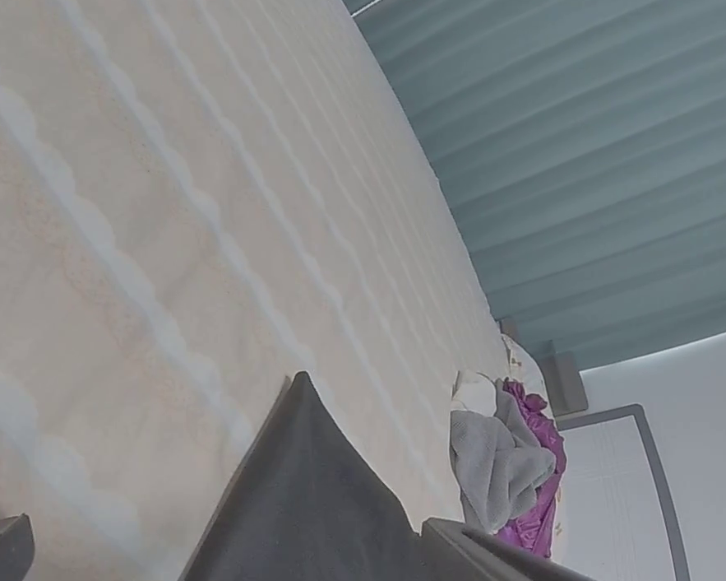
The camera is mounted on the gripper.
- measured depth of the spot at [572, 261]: 67.3 inches
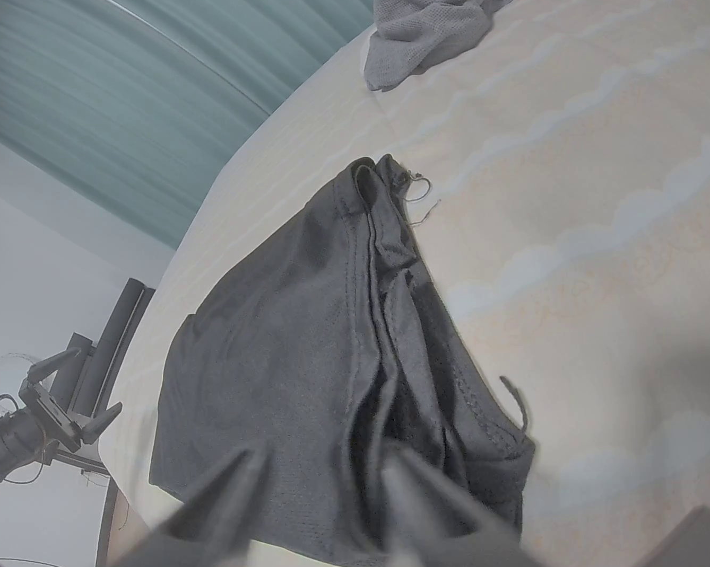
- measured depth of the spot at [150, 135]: 55.6 inches
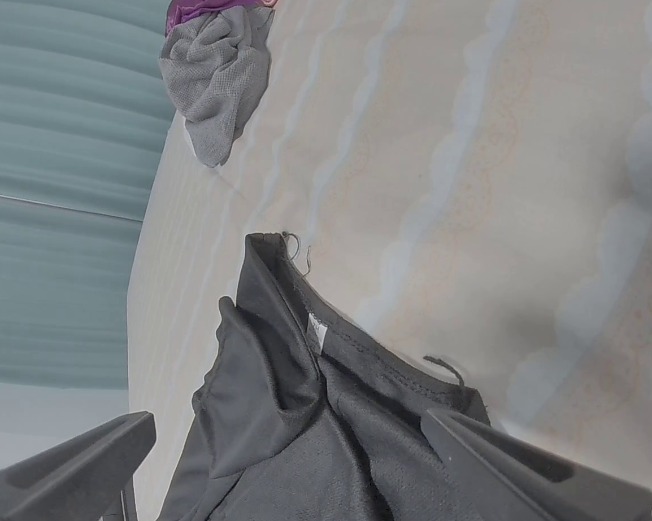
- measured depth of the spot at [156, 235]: 29.1 inches
